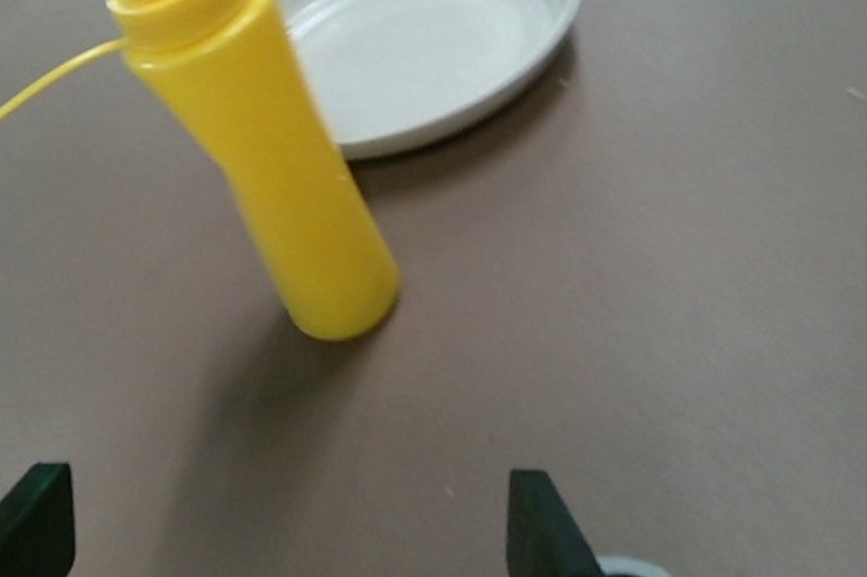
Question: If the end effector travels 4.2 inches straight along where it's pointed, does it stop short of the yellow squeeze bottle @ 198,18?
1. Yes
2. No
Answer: 2

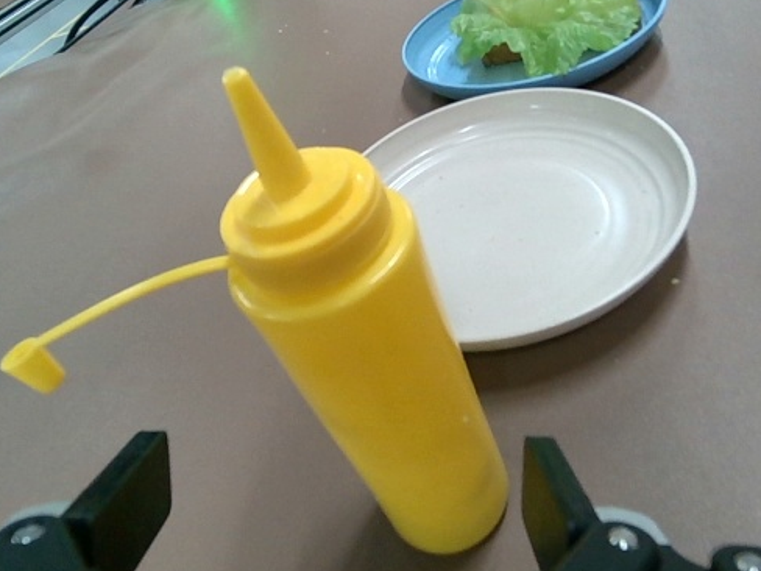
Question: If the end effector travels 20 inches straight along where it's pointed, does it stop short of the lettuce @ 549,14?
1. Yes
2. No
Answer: 2

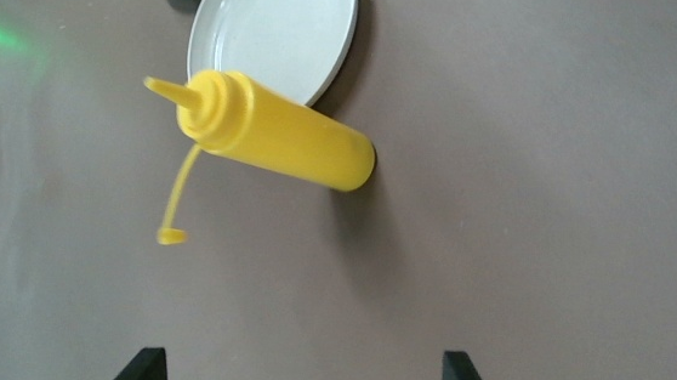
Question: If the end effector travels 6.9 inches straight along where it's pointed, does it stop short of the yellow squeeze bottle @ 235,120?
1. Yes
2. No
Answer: 2

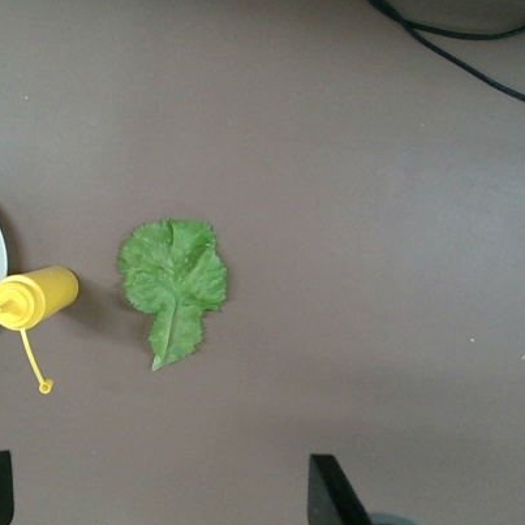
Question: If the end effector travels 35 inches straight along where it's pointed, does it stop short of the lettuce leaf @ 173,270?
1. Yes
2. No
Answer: 2

